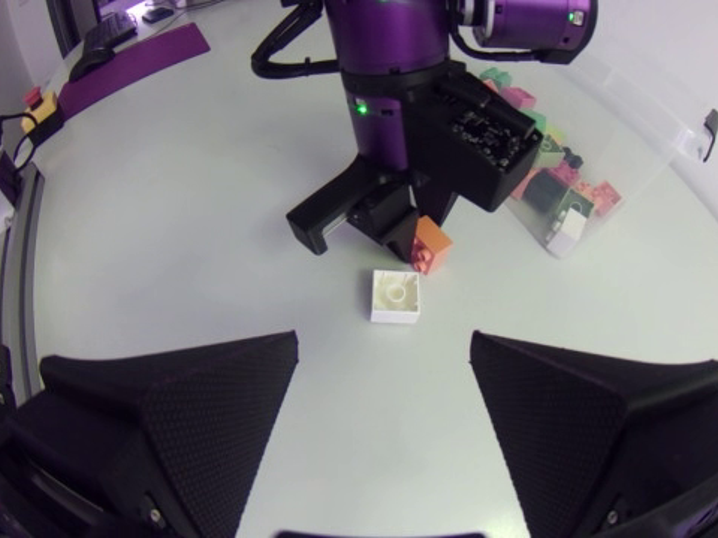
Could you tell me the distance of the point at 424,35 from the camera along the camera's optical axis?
0.393ft

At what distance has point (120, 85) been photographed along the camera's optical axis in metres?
0.42

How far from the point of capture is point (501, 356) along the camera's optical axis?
0.276ft

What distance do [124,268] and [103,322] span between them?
5.3 centimetres

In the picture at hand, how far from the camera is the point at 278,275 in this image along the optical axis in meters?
0.26

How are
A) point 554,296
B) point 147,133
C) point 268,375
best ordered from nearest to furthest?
point 268,375 → point 554,296 → point 147,133

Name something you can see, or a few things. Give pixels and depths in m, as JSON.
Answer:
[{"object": "white brick", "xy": [395, 293], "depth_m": 0.237}, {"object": "container", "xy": [642, 150], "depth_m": 0.143}]

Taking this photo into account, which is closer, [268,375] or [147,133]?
[268,375]

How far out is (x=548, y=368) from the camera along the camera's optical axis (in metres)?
0.06

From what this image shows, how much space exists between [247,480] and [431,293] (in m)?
0.20

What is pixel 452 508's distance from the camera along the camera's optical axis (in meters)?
0.17

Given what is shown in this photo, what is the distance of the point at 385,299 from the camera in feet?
0.77

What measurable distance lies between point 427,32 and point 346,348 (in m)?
0.20

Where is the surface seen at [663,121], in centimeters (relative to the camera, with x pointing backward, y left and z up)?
(-11.5, -16.3, 7.9)

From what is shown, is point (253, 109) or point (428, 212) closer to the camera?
point (428, 212)

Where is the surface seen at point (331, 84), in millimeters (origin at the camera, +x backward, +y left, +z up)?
(-401, 41, 242)

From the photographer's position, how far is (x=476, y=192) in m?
0.14

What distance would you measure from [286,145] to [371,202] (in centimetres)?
20.1
